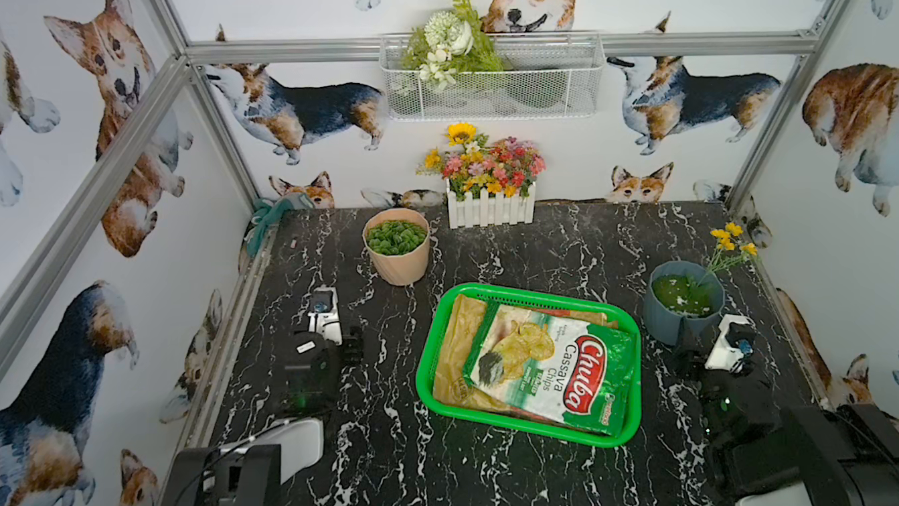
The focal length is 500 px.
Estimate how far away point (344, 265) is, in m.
1.139
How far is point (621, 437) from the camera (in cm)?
78.3
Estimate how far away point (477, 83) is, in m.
0.872
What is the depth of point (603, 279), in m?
1.104
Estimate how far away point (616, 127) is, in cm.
111.3
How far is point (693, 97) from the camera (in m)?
1.062
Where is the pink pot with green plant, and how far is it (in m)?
(397, 240), 1.019 m
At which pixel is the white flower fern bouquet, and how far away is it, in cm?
(450, 44), 79.9 cm
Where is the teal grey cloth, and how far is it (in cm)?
(277, 230), 121.2 cm
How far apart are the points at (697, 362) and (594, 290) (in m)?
0.325
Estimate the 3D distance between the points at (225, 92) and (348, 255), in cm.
41.9
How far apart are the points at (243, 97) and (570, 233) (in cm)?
77.4
